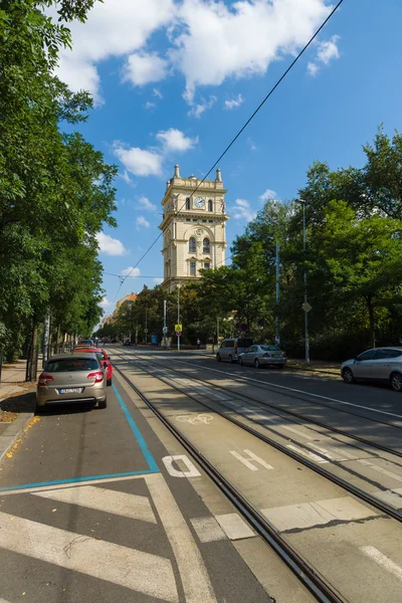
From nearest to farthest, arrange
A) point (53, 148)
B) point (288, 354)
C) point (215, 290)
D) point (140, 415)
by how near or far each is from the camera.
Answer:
point (53, 148) → point (140, 415) → point (288, 354) → point (215, 290)

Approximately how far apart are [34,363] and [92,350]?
10.4ft

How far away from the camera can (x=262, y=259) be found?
38.0 meters

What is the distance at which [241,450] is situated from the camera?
6.68m

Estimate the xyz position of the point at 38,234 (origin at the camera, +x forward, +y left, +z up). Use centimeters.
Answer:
(891, 350, 144)

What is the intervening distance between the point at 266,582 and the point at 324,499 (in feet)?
5.72

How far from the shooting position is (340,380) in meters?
17.3

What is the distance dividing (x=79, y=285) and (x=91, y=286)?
3.42 metres

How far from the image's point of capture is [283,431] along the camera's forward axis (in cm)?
784

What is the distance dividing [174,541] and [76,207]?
620cm

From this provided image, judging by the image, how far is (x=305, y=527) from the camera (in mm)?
3982

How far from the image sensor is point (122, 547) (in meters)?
3.64

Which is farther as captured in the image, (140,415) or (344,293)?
(344,293)

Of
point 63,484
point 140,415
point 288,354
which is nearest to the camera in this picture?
point 63,484

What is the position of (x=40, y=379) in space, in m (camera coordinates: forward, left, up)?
(9.82, 3.81, -1.85)

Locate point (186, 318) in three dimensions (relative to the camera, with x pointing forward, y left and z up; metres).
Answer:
(65.56, 2.31, -2.63)

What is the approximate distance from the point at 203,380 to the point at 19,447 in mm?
10673

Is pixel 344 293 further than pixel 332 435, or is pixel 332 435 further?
pixel 344 293

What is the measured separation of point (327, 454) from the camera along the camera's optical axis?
631cm

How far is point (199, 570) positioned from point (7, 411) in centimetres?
827

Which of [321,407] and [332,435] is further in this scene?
[321,407]

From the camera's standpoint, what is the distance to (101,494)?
4.84 meters

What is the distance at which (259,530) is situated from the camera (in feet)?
12.9
